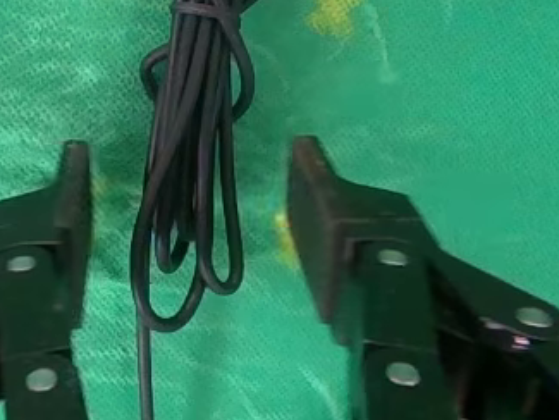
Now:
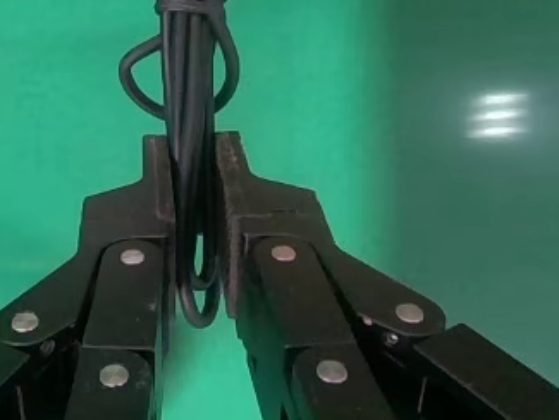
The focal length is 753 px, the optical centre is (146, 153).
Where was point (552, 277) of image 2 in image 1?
out of view
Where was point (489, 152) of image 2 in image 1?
out of view
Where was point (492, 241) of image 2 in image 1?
out of view
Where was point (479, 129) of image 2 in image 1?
out of view
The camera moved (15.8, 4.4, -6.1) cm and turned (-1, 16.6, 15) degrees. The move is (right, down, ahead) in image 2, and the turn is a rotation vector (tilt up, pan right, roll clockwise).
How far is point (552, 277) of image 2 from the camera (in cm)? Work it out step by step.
In image 1: out of view, so can't triangulate
Estimated depth ≈ 45.5 cm
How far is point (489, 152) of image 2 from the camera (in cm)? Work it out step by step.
In image 1: out of view, so can't triangulate
Estimated depth ≈ 42.7 cm
